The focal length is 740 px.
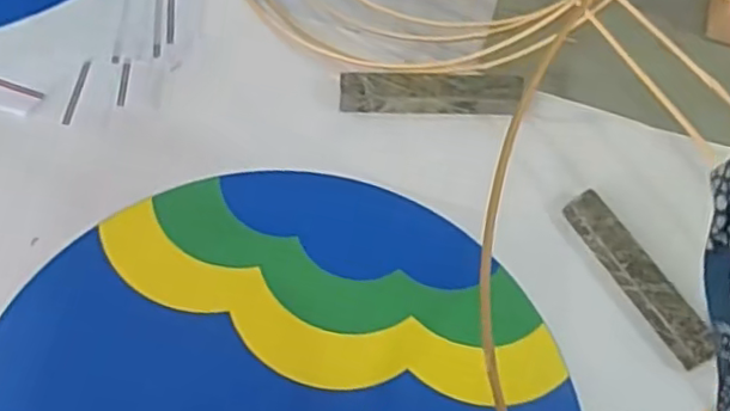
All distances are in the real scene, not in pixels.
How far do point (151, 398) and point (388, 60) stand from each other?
0.389 meters

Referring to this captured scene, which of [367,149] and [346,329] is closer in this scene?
[346,329]

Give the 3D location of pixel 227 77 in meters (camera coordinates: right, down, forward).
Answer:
(-0.133, -0.125, 0.724)

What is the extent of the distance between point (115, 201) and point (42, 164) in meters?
0.071

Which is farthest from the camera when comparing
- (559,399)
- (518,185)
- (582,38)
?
(582,38)

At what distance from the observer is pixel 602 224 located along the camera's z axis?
0.657m

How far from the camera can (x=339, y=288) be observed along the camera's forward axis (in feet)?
2.118

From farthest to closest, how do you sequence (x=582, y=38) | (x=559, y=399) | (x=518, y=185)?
(x=582, y=38), (x=518, y=185), (x=559, y=399)

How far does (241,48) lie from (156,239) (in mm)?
216

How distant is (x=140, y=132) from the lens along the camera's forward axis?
688 millimetres

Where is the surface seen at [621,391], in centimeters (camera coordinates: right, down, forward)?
(22.3, 16.2, 63.1)

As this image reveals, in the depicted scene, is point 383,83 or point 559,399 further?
point 383,83

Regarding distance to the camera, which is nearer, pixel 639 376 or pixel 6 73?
pixel 639 376

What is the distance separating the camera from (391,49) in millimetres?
754

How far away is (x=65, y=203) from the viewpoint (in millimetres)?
653

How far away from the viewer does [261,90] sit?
0.722 m

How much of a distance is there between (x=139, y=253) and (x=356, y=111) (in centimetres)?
23.9

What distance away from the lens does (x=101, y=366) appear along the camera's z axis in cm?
60.6

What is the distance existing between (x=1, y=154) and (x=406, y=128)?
362 mm

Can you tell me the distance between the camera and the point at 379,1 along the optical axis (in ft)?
2.558

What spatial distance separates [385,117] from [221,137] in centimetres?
15.7

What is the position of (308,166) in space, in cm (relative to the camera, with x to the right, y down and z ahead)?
(-5.4, -3.7, 70.9)

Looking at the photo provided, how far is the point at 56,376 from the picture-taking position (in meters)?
0.599
